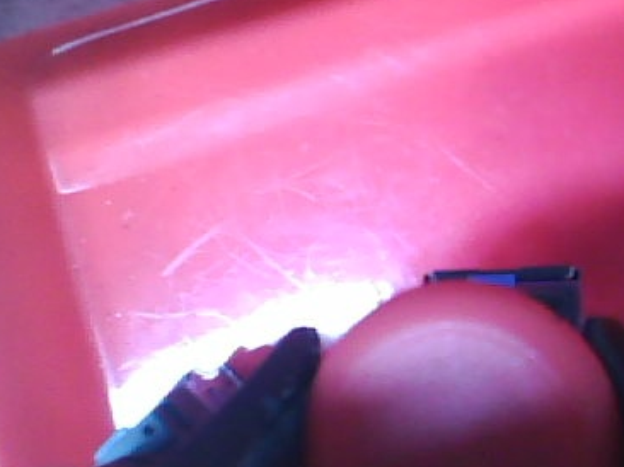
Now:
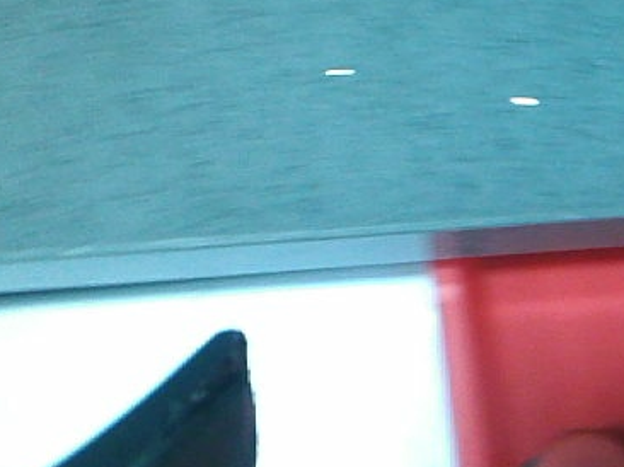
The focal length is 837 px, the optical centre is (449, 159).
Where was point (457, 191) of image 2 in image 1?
out of view
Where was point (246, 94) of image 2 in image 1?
out of view
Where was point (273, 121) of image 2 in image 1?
out of view
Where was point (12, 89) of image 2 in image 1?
out of view
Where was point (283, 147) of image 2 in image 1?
out of view
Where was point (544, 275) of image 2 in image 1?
[156, 66]
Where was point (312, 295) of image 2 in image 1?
out of view
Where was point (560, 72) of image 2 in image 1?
out of view
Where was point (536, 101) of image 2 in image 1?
out of view
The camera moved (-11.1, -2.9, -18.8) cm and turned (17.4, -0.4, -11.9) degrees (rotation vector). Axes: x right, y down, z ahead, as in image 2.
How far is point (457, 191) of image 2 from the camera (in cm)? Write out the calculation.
Match in image 1: out of view, so can't triangulate
Estimated depth ≈ 30.4 cm
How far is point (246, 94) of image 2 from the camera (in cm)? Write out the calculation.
Match in image 1: out of view, so can't triangulate
Estimated depth ≈ 31.8 cm
